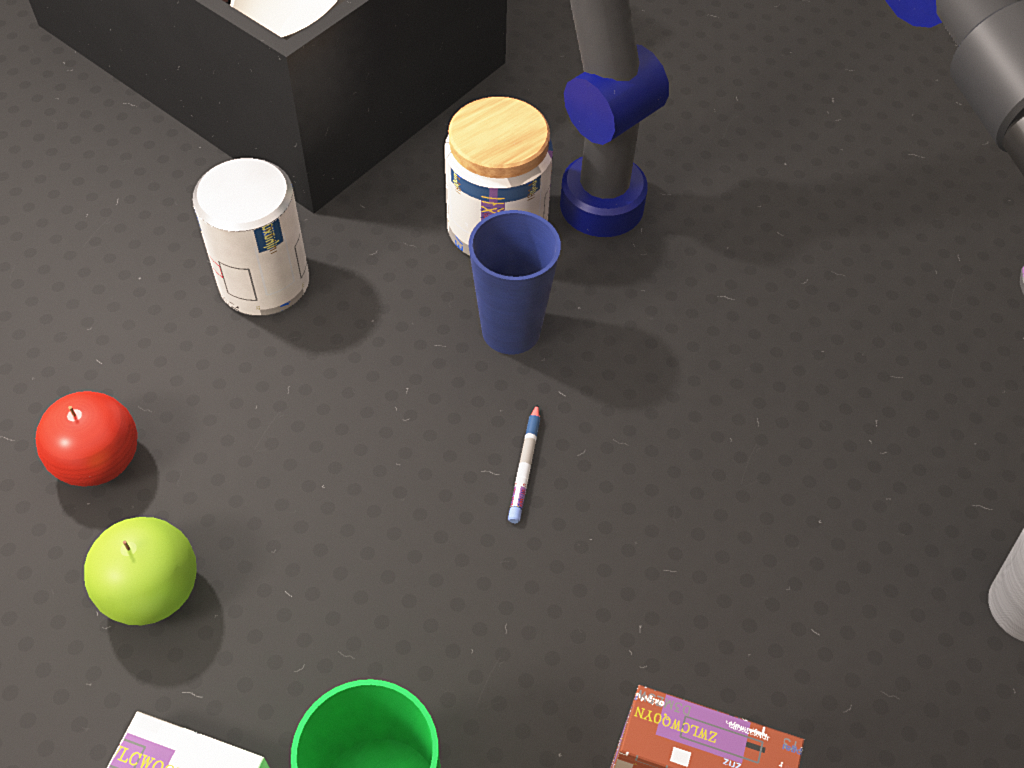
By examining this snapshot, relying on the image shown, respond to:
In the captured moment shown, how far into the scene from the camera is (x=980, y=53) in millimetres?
658

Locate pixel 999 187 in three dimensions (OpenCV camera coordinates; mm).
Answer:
(439, -177, 1019)

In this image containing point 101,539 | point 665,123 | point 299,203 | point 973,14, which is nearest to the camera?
point 973,14

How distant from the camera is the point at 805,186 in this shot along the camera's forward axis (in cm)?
101.4

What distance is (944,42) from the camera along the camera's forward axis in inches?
44.49

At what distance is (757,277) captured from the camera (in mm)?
953

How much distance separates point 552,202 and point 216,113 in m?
0.30

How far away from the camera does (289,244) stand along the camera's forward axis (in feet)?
2.85

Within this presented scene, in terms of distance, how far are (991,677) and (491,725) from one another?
33.8 cm

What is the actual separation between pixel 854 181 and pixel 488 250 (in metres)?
0.37

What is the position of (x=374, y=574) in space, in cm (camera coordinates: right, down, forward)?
(-9.6, 13.4, 79.3)

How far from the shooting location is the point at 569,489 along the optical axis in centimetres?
83.5

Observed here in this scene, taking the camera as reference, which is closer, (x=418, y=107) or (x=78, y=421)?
(x=78, y=421)

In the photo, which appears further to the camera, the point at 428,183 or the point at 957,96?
the point at 957,96

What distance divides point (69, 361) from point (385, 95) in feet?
1.12

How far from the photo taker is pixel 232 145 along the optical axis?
1000mm

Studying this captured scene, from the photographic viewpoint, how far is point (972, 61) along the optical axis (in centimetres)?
66.4
